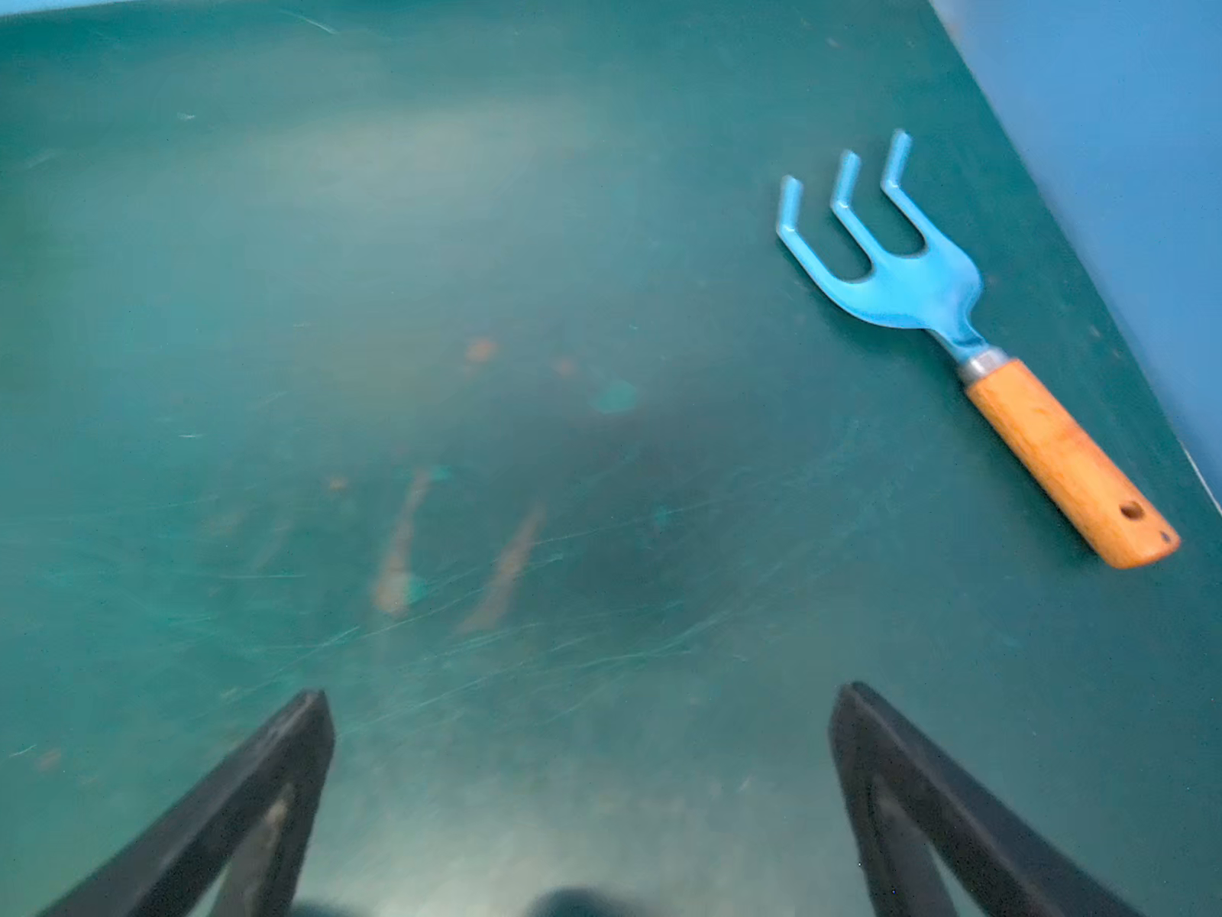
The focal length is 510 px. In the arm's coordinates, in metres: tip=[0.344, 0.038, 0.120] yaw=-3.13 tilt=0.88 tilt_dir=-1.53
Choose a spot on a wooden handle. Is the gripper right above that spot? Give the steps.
Wooden handle: at (1070, 465)
Where the gripper would land: (573, 683)
Offset right in the image ≈ 0.196 m
Offset up in the image ≈ 0.071 m
Image right, in the arm's axes = (cos(yaw), sin(yaw)) = (cos(-3.13), sin(-3.13)) = (-1.000, -0.012)
Image up, in the arm's axes = (-sin(yaw), cos(yaw)) = (0.012, -1.000)
Move = offset right * image right + offset up * image up = 0.196 * (-1.000, -0.012) + 0.071 * (0.012, -1.000) = (-0.195, -0.073) m
New position = tip + move = (0.344, 0.038) + (-0.195, -0.073) = (0.149, -0.035) m
Length of the move = sqrt((-0.195)^2 + (-0.073)^2) = 0.208 m
Lined up (within 0.02 m)? 0.208 >= 0.02, so no
